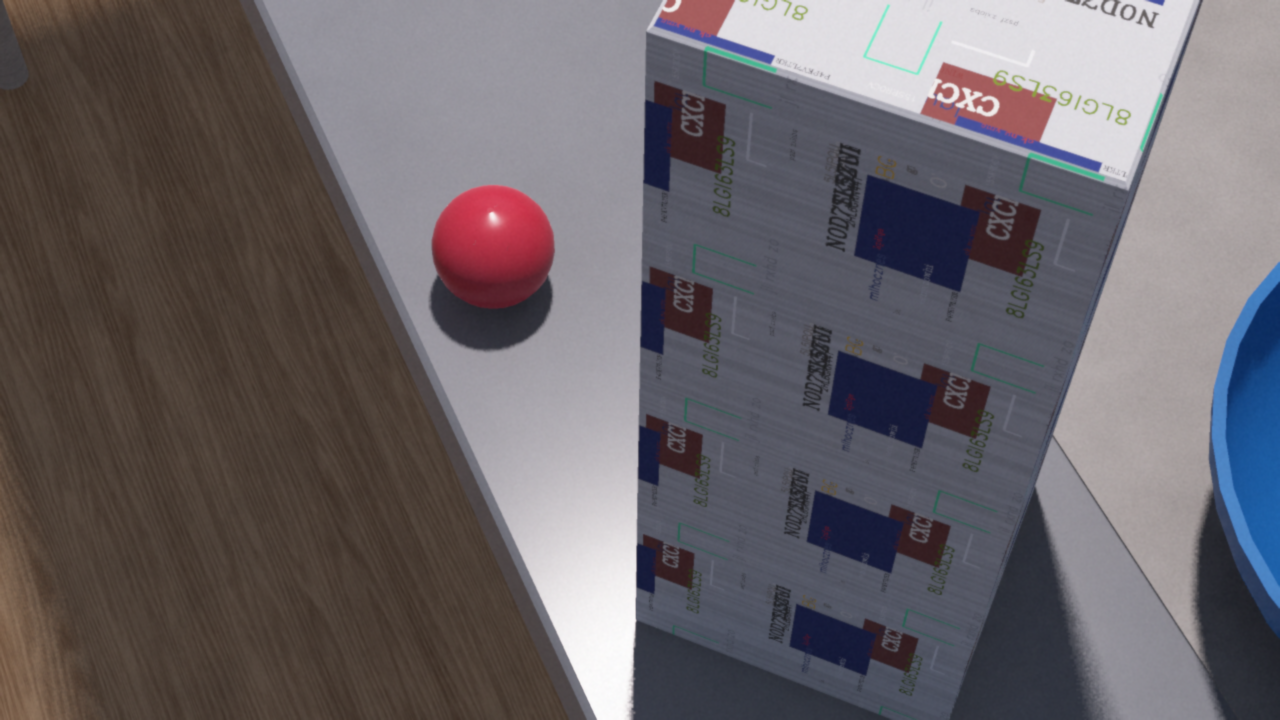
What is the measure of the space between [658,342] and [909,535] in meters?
0.065

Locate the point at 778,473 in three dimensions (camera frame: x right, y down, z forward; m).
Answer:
(0.027, 0.022, 0.419)

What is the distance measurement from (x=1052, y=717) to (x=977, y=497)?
0.377 feet

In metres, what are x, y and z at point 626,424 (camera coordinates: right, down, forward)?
(-0.003, 0.016, 0.531)

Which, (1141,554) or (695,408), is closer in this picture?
(695,408)

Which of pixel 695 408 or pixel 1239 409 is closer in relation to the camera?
pixel 695 408

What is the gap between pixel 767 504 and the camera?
431mm

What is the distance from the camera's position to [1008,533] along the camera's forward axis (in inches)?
15.83

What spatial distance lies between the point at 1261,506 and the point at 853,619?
11.2 centimetres

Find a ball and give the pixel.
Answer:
[493, 246]

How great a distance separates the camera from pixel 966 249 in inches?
13.27

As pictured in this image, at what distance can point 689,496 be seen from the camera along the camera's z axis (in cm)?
44.1

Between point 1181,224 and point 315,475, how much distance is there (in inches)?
40.66

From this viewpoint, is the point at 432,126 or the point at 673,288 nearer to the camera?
the point at 673,288

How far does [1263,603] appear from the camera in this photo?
46.0 centimetres

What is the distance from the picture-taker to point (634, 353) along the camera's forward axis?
54.2 centimetres

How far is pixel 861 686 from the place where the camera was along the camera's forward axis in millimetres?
482

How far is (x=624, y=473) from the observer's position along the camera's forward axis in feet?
1.718
